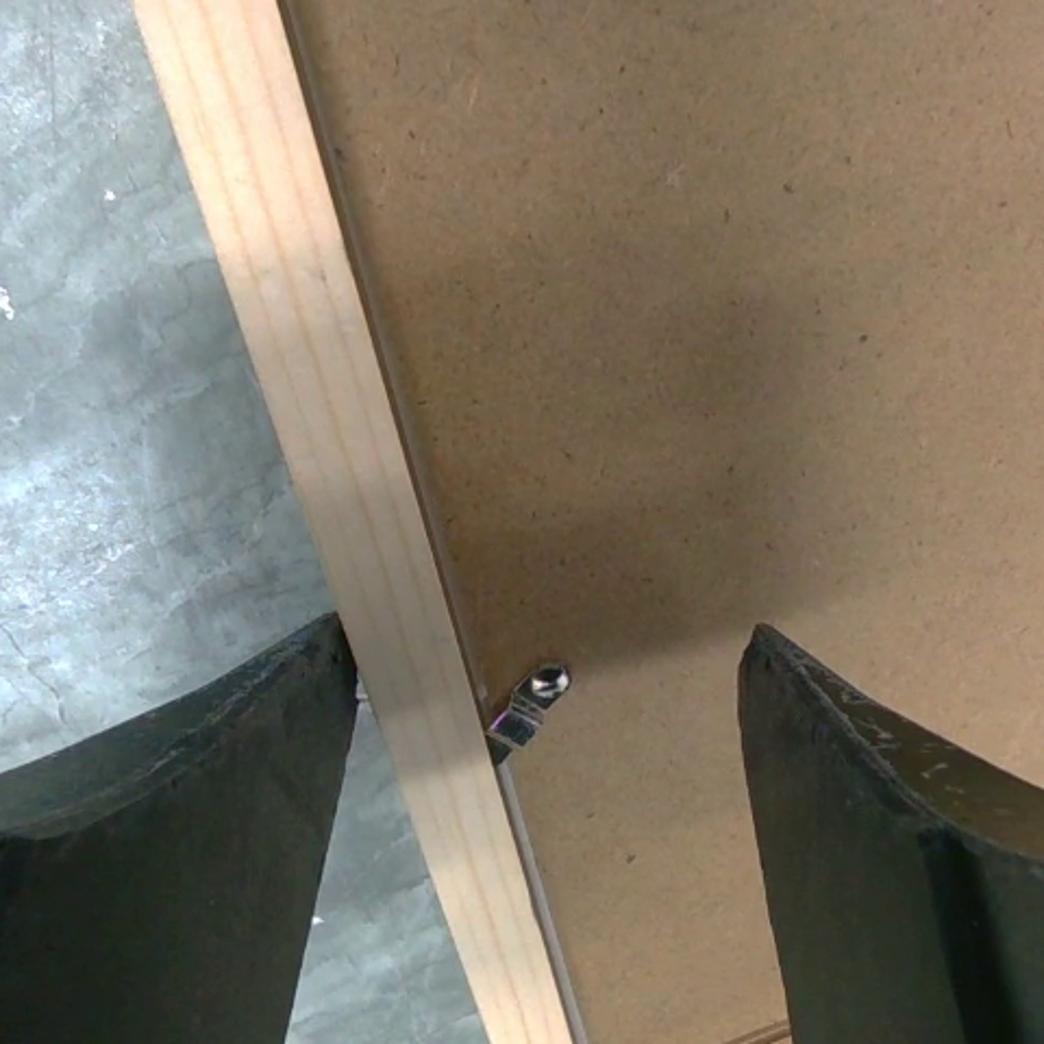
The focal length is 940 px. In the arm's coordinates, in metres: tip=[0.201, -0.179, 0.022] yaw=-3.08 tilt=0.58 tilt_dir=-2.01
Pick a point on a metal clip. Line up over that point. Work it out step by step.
Metal clip: pixel (538, 690)
Spot straight below the gripper: (529, 606)
Offset right in the image ≈ 0.000 m
Offset up in the image ≈ -0.015 m
Image right, in the arm's axes = (cos(yaw), sin(yaw)) = (cos(-3.08), sin(-3.08)) = (-0.998, -0.062)
Image up, in the arm's axes = (-sin(yaw), cos(yaw)) = (0.062, -0.998)
Move = offset right × image right + offset up × image up = 0.000 × (-0.998, -0.062) + (-0.015) × (0.062, -0.998) = (-0.001, 0.015) m
New position = tip + move = (0.201, -0.179) + (-0.001, 0.015) = (0.200, -0.164) m
Length of the move = √((-0.001)² + 0.015²) = 0.015 m
Lined up before moving (within 0.02 m)? 0.015 < 0.02, so yes
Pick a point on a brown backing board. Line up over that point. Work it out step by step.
Brown backing board: pixel (942, 325)
Spot straight below the gripper: (529, 606)
Offset right in the image ≈ 0.071 m
Offset up in the image ≈ 0.045 m
Image right, in the arm's axes = (cos(yaw), sin(yaw)) = (cos(-3.08), sin(-3.08)) = (-0.998, -0.062)
Image up, in the arm's axes = (-sin(yaw), cos(yaw)) = (0.062, -0.998)
Move = offset right × image right + offset up × image up = 0.071 × (-0.998, -0.062) + 0.045 × (0.062, -0.998) = (-0.068, -0.049) m
New position = tip + move = (0.201, -0.179) + (-0.068, -0.049) = (0.133, -0.228) m
Length of the move = √((-0.068)² + (-0.049)²) = 0.084 m
Lined up before moving (within 0.02 m)? 0.084 ≥ 0.02, so no
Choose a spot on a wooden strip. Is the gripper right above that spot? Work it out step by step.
Wooden strip: pixel (231, 88)
Spot straight below the gripper: (529, 606)
Offset right in the image ≈ -0.037 m
Offset up in the image ≈ 0.078 m
Image right, in the arm's axes = (cos(yaw), sin(yaw)) = (cos(-3.08), sin(-3.08)) = (-0.998, -0.062)
Image up, in the arm's axes = (-sin(yaw), cos(yaw)) = (0.062, -0.998)
Move = offset right × image right + offset up × image up = -0.037 × (-0.998, -0.062) + 0.078 × (0.062, -0.998) = (0.042, -0.076) m
New position = tip + move = (0.201, -0.179) + (0.042, -0.076) = (0.243, -0.255) m
Length of the move = √(0.042² + (-0.076)²) = 0.087 m
Lined up (within 0.02 m)? 0.087 ≥ 0.02, so no
